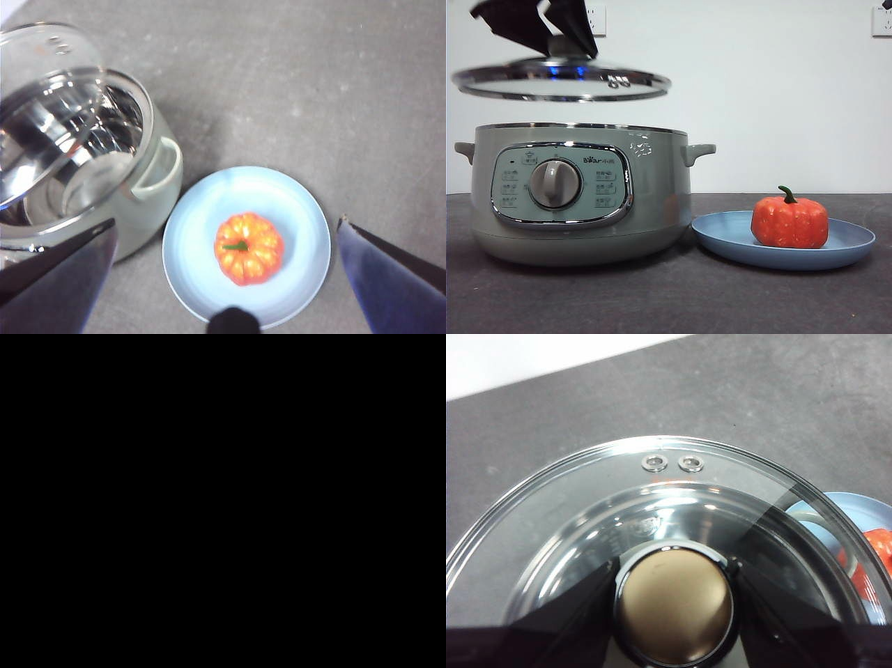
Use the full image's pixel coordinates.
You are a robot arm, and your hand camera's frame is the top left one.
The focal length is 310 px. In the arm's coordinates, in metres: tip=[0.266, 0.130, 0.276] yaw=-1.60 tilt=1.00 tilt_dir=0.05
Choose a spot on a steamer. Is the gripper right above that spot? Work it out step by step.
Steamer: pixel (150, 180)
Going straight down, the gripper lands at: (255, 327)
Error right in the image ≈ -0.103 m
Error up in the image ≈ 0.127 m
Image right, in the arm's axes = (cos(yaw), sin(yaw)) = (cos(-1.60), sin(-1.60)) = (-0.029, -1.000)
Image up, in the arm's axes = (-sin(yaw), cos(yaw)) = (1.000, -0.029)
Move = error right × image right + error up × image up = -0.103 × (-0.029, -1.000) + 0.127 × (1.000, -0.029) = (0.130, 0.099) m
Goal = tip + move = (0.266, 0.130) + (0.130, 0.099) = (0.396, 0.229) m
Distance to move = √(0.130² + 0.099²) = 0.163 m
Lined up (within 0.02 m)? 0.163 ≥ 0.02, so no
